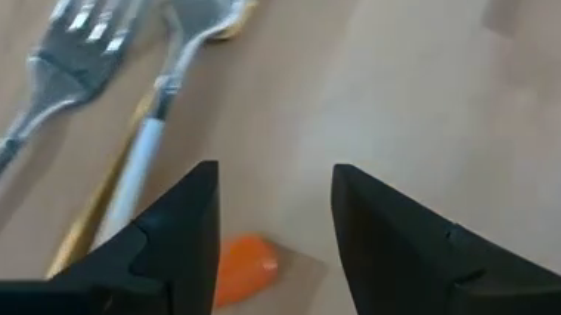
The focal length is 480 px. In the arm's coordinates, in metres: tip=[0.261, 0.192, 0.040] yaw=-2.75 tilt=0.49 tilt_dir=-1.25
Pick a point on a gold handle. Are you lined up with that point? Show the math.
Gold handle: pixel (92, 216)
Going straight down, the gripper lands at: (260, 178)
Gap right in the picture ≈ -0.054 m
Gap up in the picture ≈ -0.011 m
Picture right, in the arm's axes = (cos(yaw), sin(yaw)) = (cos(-2.75), sin(-2.75)) = (-0.924, -0.382)
Picture up, in the arm's axes = (-sin(yaw), cos(yaw)) = (0.382, -0.924)
Move = gap right × picture right + gap up × picture up = -0.054 × (-0.924, -0.382) + (-0.011) × (0.382, -0.924) = (0.046, 0.031) m
Goal = tip + move = (0.261, 0.192) + (0.046, 0.031) = (0.307, 0.223) m
Distance to move = √(0.046² + 0.031²) = 0.055 m
Lined up (within 0.02 m)? 0.055 ≥ 0.02, so no
